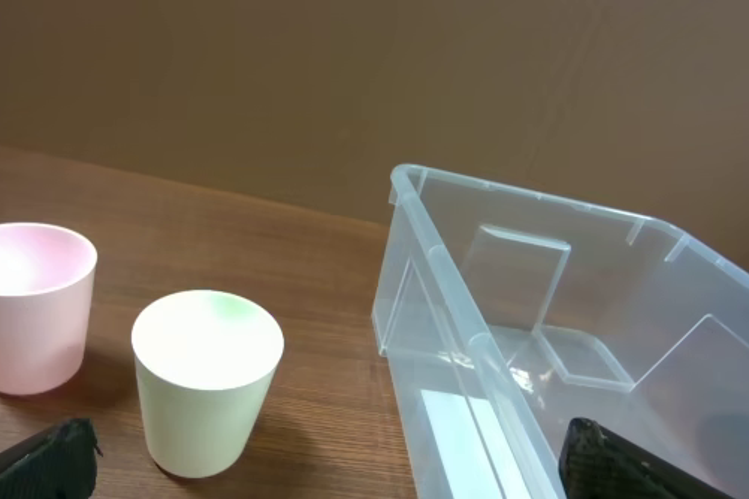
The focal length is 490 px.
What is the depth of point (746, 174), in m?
0.601
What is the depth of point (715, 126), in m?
0.570
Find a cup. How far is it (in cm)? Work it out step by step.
Position in the image: (17, 268)
Edge pixels: (16, 223), (16, 393)
Apparent size = 393 - 223 = 170 px
Real size: about 10.2 cm
Distance from the camera = focal length * real size / apparent size = 490 * 10.2 / 170 = 29.4 cm
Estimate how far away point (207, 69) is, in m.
0.536
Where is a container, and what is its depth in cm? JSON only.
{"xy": [561, 312], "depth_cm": 47.6}
